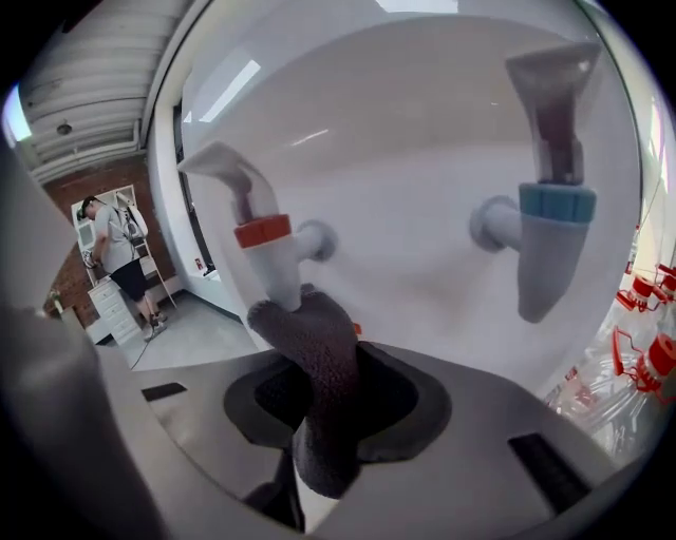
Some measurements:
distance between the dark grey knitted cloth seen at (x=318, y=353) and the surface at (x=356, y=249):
6.2 centimetres.
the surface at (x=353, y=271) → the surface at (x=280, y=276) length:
4.5 centimetres.
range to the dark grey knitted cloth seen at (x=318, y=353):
7.7 centimetres.
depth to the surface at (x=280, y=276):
8.4 centimetres.
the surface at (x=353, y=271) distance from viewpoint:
10.1 centimetres.
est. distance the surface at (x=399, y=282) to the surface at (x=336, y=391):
7.3 centimetres.
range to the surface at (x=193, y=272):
150.6 centimetres.
